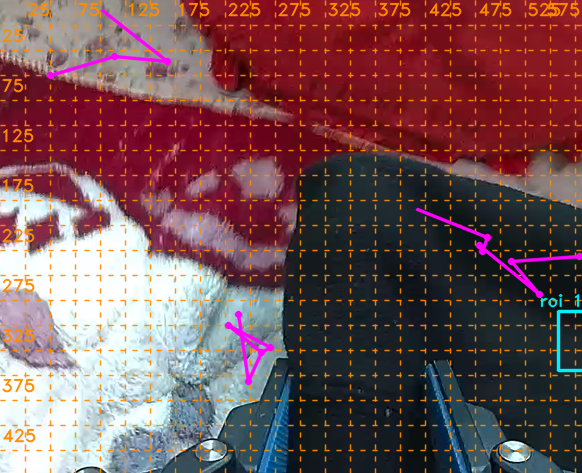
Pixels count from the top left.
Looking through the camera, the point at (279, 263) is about twenty centimetres away.
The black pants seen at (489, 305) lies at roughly thirteen centimetres from the camera.
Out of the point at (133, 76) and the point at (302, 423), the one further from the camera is the point at (133, 76).
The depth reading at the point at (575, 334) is thirteen centimetres.
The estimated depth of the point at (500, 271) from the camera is thirteen centimetres.
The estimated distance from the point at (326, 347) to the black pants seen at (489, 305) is six centimetres.
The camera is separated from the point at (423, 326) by twelve centimetres.
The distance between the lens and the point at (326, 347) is eleven centimetres.
